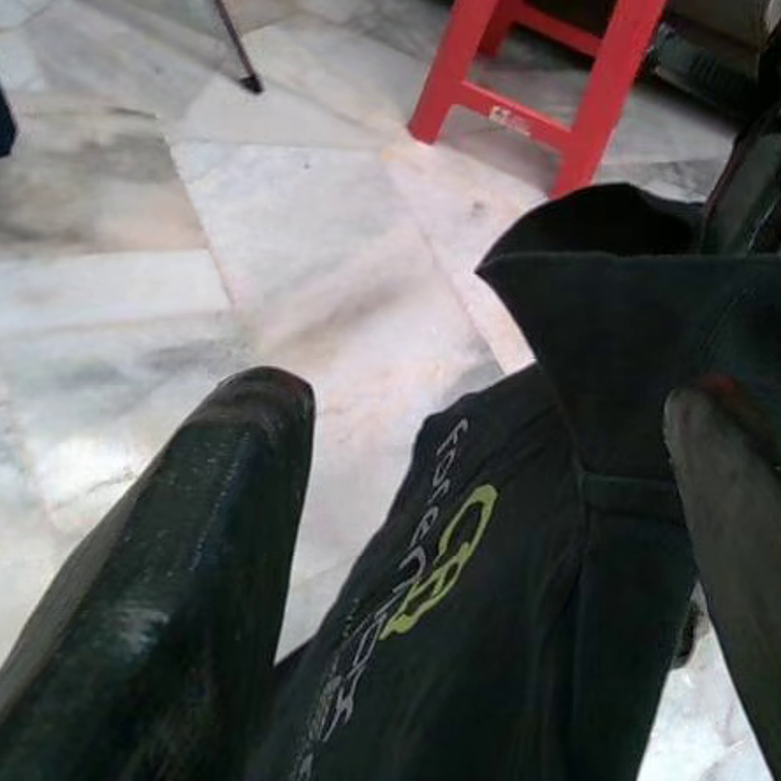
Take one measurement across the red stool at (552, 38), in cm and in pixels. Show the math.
True size ≈ 28.6 cm
Edge pixels: (456, 0), (635, 72)
Size in pixels = √((635 − 456)² + (72 − 0)²) = 193 px
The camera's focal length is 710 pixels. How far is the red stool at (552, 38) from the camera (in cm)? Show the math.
Depth = focal length × true size ÷ size in pixels = 710 × 28.6 ÷ 193 = 105.2 cm
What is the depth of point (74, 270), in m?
0.935
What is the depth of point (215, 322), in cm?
93.4
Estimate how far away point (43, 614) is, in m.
0.058
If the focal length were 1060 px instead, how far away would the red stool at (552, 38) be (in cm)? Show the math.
Depth = focal length × true size ÷ size in pixels = 1060 × 28.6 ÷ 193 = 157.1 cm
